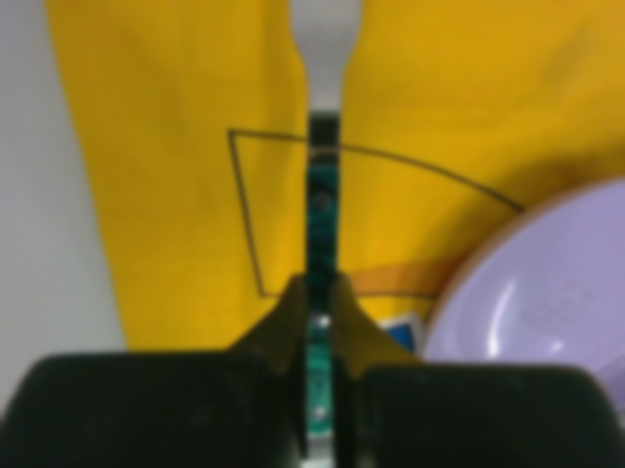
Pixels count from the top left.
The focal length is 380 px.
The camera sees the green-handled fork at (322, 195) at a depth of 12.7 centimetres.
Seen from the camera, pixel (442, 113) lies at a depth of 16.6 centimetres.
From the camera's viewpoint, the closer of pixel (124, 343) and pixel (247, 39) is pixel (247, 39).
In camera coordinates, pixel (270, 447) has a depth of 4.6 centimetres.
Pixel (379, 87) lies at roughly 15.7 centimetres from the camera.
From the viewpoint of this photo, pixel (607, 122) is 18.0 centimetres away.
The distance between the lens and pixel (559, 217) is 19.4 centimetres.
